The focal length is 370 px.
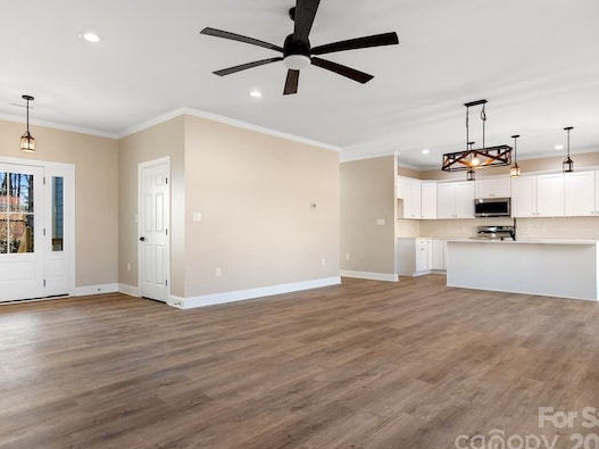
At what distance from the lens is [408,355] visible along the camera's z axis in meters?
3.33

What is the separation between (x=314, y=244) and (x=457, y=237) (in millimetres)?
4678

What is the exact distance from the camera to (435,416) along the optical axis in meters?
2.23

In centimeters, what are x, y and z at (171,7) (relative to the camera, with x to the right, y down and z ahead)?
(-100, -169, 293)

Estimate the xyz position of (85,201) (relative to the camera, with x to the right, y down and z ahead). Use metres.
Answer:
(-3.67, -0.39, 6.35)

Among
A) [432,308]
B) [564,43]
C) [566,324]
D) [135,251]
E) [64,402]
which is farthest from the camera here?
[135,251]

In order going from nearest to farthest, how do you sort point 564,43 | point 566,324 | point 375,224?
point 564,43
point 566,324
point 375,224

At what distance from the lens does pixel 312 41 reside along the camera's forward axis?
3463mm

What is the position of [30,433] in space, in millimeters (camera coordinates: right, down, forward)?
(-1474, 1145, 1994)

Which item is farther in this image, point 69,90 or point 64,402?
point 69,90

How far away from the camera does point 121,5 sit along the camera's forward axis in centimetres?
288

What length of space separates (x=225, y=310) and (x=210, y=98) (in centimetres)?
286

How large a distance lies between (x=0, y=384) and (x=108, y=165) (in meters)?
4.77

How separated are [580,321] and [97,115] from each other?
7099mm

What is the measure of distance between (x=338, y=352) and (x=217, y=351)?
1.10 metres

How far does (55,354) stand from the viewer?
3292 millimetres

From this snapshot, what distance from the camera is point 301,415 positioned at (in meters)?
2.23

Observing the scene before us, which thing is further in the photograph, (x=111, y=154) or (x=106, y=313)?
(x=111, y=154)

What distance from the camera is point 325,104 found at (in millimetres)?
5201

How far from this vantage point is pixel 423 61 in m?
3.92

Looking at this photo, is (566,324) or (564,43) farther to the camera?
(566,324)

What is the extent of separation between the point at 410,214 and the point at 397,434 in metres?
8.09

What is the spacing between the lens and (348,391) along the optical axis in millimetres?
2574
